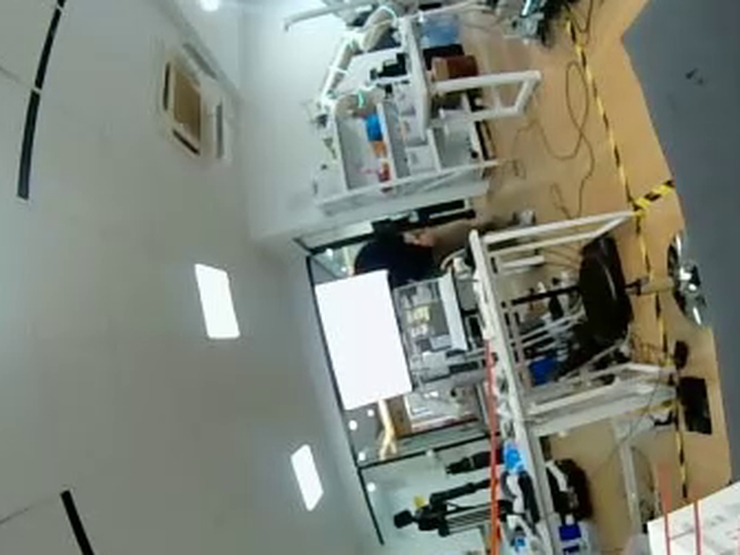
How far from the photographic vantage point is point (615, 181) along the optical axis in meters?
1.936

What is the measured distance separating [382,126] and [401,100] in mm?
396

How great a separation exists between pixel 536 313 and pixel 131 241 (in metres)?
2.876

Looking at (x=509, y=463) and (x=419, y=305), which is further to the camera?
(x=419, y=305)

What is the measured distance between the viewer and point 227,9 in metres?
4.569

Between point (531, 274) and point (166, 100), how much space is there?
347.4cm

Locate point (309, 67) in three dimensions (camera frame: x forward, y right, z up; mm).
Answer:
(4830, -792, 2348)

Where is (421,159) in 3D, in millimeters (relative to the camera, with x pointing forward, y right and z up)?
(4515, 466, 1174)

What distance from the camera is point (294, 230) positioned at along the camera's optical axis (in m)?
4.864

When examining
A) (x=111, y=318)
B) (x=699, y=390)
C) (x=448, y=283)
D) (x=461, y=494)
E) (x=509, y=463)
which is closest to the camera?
(x=699, y=390)

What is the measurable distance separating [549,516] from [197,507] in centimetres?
219.1

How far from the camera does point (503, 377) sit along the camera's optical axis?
1.764m

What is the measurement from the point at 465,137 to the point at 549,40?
2.204 m

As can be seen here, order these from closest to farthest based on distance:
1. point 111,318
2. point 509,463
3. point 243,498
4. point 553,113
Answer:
point 509,463
point 111,318
point 553,113
point 243,498

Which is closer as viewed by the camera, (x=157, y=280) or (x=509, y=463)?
(x=509, y=463)

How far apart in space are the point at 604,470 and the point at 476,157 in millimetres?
3153

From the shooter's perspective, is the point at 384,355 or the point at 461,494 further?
the point at 461,494

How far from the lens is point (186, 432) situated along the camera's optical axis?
110.47 inches

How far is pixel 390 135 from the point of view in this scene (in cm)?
449.1

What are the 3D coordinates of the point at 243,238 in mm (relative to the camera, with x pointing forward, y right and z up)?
(4617, -1298, 418)

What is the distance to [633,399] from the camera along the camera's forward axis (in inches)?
66.37

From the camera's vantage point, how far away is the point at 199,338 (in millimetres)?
3334

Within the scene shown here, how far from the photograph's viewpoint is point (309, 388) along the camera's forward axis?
18.372ft
